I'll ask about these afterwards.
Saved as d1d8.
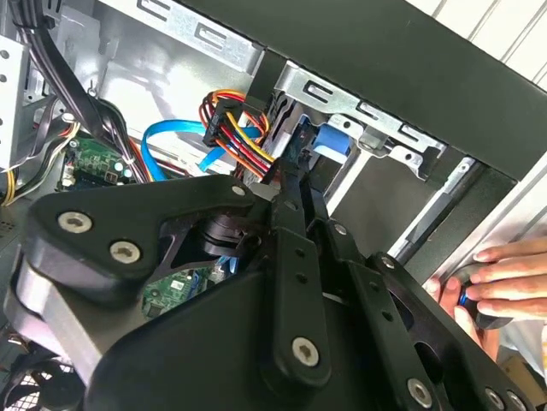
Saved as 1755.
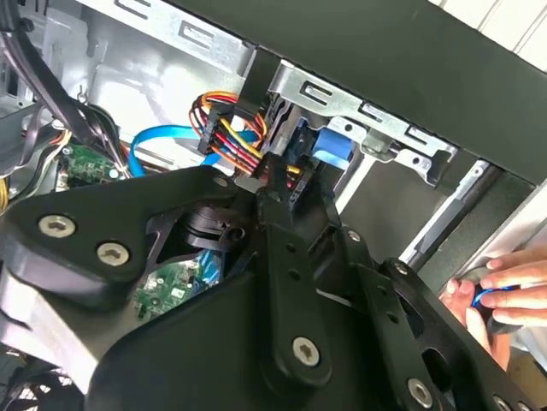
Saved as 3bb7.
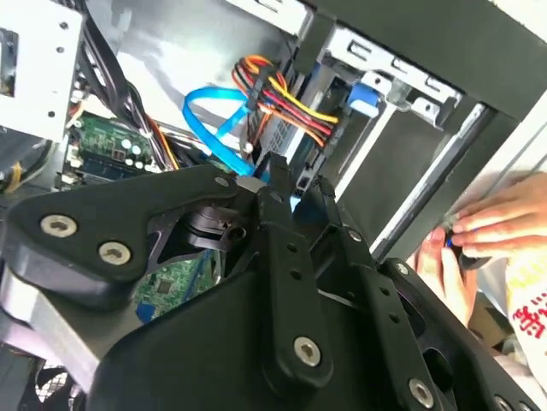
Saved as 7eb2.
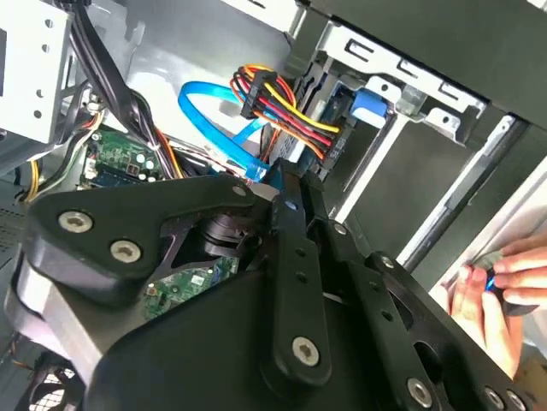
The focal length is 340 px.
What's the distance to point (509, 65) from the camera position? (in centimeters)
Depth: 14.0 cm.
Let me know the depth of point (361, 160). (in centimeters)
Depth: 17.9 cm.
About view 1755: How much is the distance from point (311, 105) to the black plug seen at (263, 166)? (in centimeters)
It's about 3.2 cm.
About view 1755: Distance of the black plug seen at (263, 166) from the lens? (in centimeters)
It's roughly 14.5 cm from the lens.
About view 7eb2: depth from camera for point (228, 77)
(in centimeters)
30.2 cm from the camera.
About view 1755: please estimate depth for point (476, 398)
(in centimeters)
Somewhere near 7.7 cm.
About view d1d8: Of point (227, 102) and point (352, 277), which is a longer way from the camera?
Farther: point (227, 102)
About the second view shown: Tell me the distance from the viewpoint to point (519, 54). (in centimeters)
28.0 cm.
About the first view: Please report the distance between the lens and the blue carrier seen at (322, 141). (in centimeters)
It's roughly 16.0 cm from the lens.
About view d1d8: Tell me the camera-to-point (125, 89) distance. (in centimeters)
It's about 29.8 cm away.
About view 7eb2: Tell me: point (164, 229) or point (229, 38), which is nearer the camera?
I'd say point (164, 229).
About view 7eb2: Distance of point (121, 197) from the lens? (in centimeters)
About 8.1 cm.
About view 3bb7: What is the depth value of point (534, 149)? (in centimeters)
Close to 41.8 cm.
